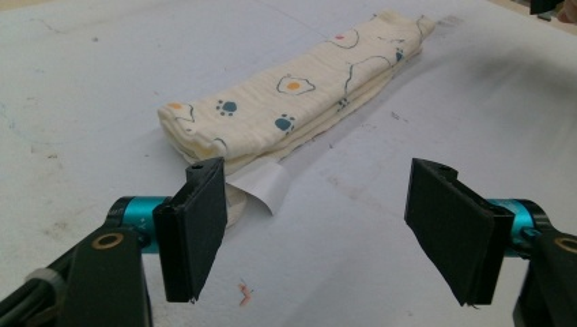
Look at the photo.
Looking through the camera, the white label at (263, 188) is about 17.7 centimetres away.
As for the cloth at (300, 102) and pixel (364, 66), the farther away is pixel (364, 66).
Pixel (513, 34) appears at a camera distance of 39.7 centimetres.
Out of pixel (338, 18) and pixel (44, 127), the one further from the camera is pixel (338, 18).
The estimated distance from the white label at (263, 188) to the cloth at (300, 102) is 7.1 centimetres.
Relative to the camera, pixel (23, 211) sits at a depth of 16.3 centimetres.
